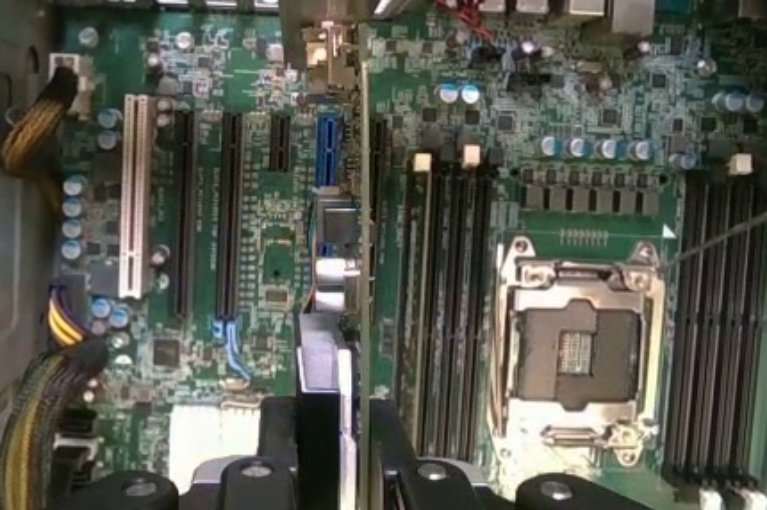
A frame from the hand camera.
Q: How much is the width of the CPU socket?
A. 7.5 centimetres
B. 2.6 centimetres
C. 4.4 centimetres
D. 12.8 centimetres
A: A
Q: Can you measure the CPU socket at (577, 339) to the motherboard at (546, 159)?
A. 28.8 centimetres
B. 8.1 centimetres
C. 18.8 centimetres
D. 12.3 centimetres
A: B
Q: From the camera, how far is the motherboard at (546, 159)?
A. 85.6 centimetres
B. 143.3 centimetres
C. 30.6 centimetres
D. 51.1 centimetres
A: C
Q: Looking at this photo, what's the depth of the CPU socket?
A. 31.0 centimetres
B. 54.8 centimetres
A: A
